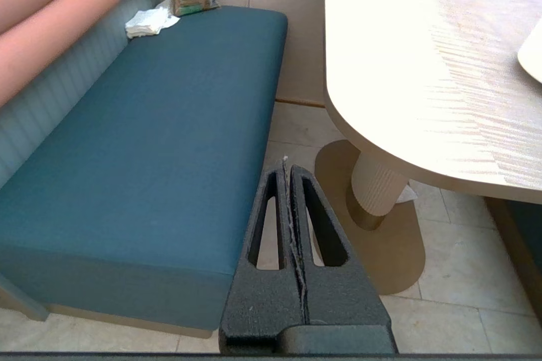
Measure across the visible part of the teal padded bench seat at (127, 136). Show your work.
Physical size ≈ 88.3 cm
Opposite edges: (83, 311), (154, 36)
Size in the image = √((154 − 83)² + (311 − 36)²) = 284 px
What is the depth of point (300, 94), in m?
1.73
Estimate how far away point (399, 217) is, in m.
1.25
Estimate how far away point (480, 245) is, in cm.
122.3
